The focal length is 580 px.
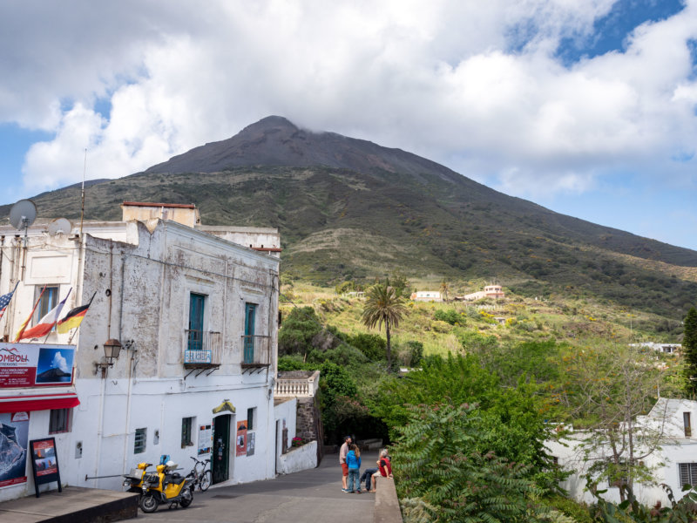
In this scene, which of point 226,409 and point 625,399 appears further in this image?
point 625,399

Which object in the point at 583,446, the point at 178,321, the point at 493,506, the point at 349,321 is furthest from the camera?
the point at 349,321

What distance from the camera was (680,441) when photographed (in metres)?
27.5

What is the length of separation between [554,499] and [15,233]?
2175cm

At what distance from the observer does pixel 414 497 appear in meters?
12.3

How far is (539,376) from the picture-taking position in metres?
35.6

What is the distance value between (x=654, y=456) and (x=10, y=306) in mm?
26199

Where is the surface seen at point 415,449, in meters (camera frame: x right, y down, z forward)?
(1.66, 4.70, 14.51)

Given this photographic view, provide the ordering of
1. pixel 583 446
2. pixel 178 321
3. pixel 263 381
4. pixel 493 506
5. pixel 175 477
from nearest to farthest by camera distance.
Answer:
pixel 493 506
pixel 175 477
pixel 178 321
pixel 263 381
pixel 583 446

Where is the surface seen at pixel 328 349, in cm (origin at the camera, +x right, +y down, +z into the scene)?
(-151, 676, 4416)

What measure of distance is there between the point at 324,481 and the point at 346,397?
15266 mm

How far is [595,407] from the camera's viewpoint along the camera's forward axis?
28.6 m

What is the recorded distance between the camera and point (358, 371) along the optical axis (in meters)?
42.0

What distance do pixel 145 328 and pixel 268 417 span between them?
26.7 ft

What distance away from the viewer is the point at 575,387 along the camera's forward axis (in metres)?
30.4

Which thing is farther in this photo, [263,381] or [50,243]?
[263,381]

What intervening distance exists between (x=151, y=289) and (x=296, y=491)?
7076mm

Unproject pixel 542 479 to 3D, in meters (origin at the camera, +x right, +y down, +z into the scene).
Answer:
(5.99, 6.75, 18.02)

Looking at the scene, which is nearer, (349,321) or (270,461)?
(270,461)

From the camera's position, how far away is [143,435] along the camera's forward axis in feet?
48.6

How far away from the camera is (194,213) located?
849 inches

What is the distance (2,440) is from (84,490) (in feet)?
6.82

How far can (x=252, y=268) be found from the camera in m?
20.5
